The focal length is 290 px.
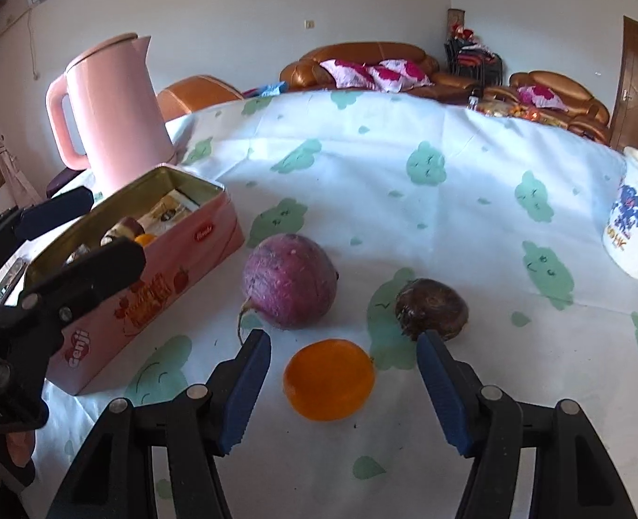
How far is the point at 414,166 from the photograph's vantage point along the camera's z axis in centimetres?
28.3

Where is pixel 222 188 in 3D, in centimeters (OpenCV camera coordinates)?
(-7.2, -5.2, 20.0)

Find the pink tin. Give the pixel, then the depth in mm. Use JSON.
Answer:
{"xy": [161, 284], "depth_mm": 175}

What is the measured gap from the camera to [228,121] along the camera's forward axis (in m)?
0.38

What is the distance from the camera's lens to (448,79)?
8.389 ft

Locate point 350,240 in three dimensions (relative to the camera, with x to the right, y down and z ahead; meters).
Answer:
(0.023, -0.014, 0.210)

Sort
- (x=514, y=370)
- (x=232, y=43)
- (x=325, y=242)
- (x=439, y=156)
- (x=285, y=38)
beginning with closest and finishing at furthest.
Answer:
(x=514, y=370), (x=325, y=242), (x=439, y=156), (x=232, y=43), (x=285, y=38)

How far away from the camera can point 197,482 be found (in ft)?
0.14

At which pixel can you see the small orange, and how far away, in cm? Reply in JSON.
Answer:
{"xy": [328, 378], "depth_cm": 11.0}

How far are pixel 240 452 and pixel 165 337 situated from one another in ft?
0.30

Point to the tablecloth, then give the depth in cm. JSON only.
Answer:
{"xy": [479, 200], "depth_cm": 23.5}

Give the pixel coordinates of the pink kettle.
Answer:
(114,111)

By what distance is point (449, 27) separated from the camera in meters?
2.84

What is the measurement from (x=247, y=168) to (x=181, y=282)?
190 mm

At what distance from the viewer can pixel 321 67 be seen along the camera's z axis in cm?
211.3

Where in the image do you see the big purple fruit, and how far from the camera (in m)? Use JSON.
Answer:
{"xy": [291, 282], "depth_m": 0.134}

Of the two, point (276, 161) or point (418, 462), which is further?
point (276, 161)

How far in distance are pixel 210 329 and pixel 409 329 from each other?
0.384 ft

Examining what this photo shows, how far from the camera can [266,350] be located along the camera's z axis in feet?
0.36

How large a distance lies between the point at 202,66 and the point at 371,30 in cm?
192.8

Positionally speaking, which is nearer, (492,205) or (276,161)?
(492,205)

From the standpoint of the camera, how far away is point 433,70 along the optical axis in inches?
107.37

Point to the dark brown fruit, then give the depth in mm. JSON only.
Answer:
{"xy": [431, 308], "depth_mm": 134}
